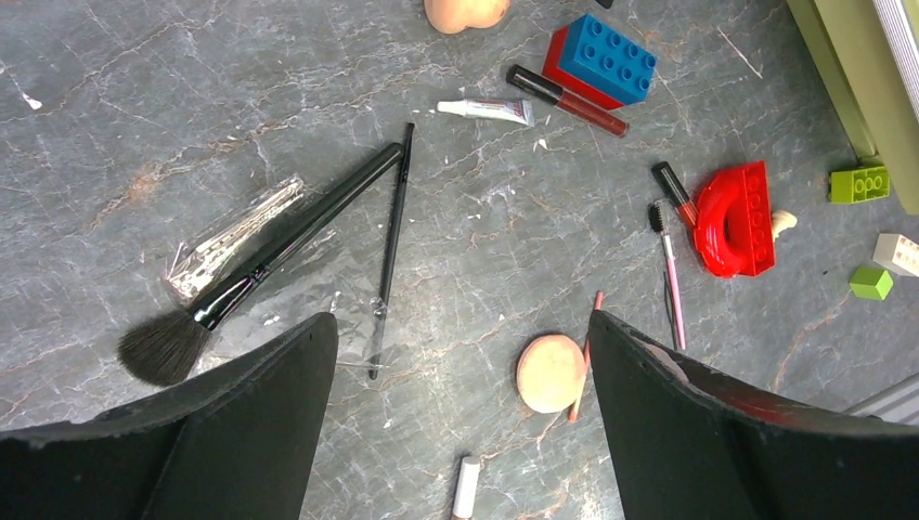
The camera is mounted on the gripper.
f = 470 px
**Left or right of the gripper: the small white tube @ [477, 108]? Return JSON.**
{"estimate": "right"}

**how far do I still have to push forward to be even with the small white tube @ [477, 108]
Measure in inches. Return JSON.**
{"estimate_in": 7.5}

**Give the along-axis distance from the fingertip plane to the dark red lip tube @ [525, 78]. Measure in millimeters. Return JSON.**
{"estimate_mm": 212}

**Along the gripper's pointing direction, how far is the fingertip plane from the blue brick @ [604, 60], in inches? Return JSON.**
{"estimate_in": 8.3}

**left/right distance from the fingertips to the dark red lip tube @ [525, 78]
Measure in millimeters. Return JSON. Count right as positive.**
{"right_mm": 42}

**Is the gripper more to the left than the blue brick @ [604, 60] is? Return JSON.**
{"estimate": true}

